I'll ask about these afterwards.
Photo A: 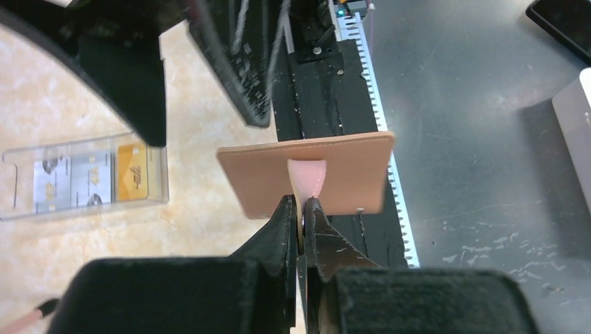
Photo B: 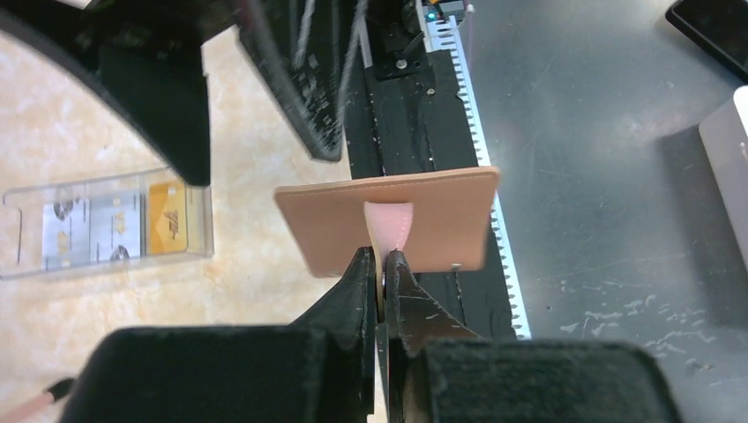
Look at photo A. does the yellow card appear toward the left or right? Left
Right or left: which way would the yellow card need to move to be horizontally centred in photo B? Right
